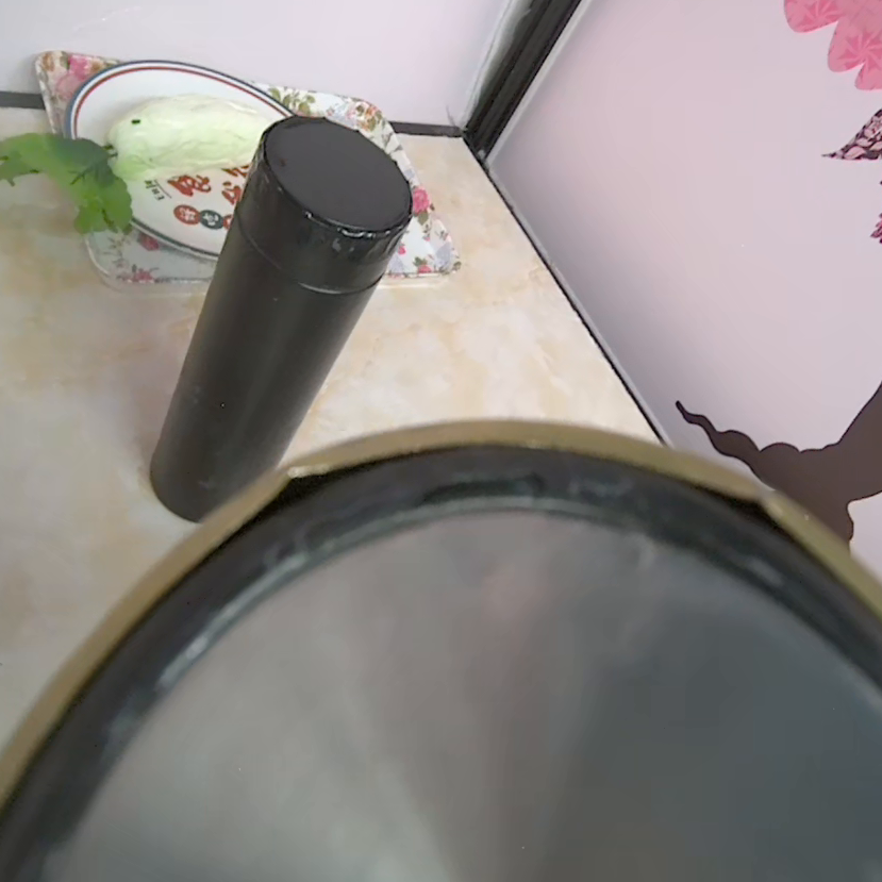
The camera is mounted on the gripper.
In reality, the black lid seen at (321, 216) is 5.9 cm wide.
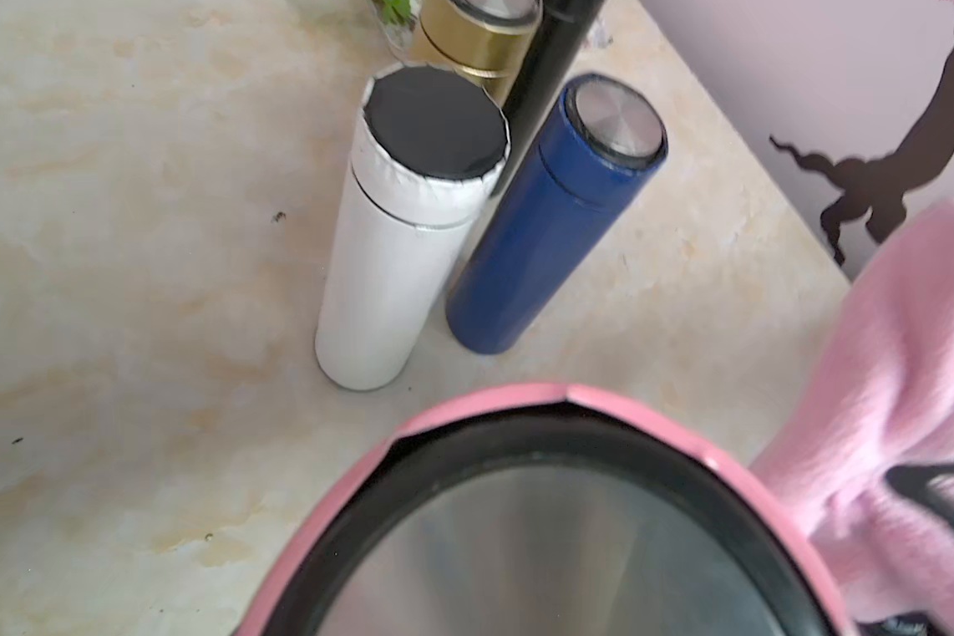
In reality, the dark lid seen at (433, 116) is 5.9 cm wide.
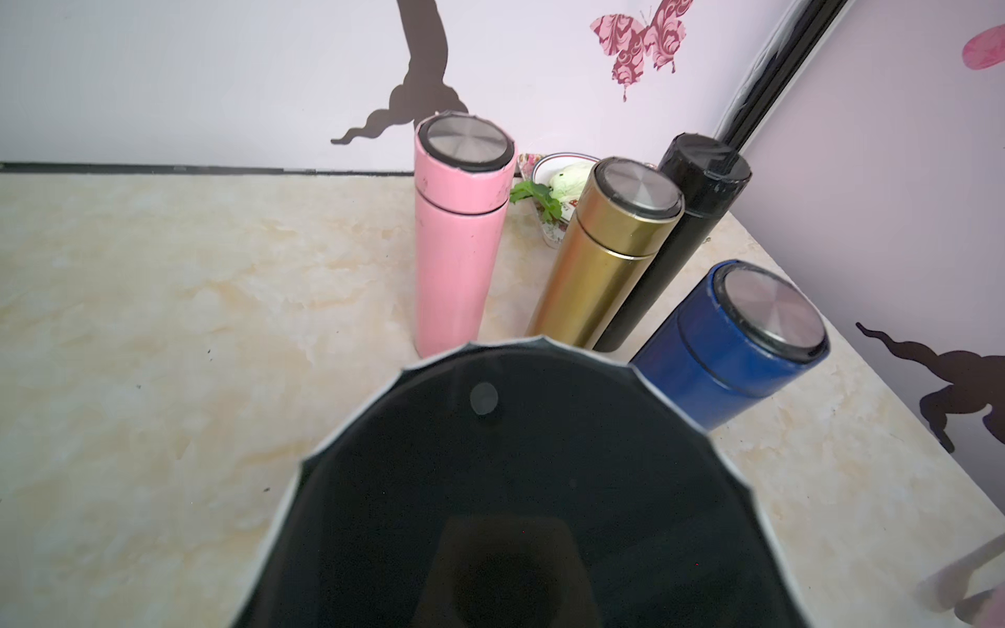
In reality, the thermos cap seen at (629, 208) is 5.8 cm wide.
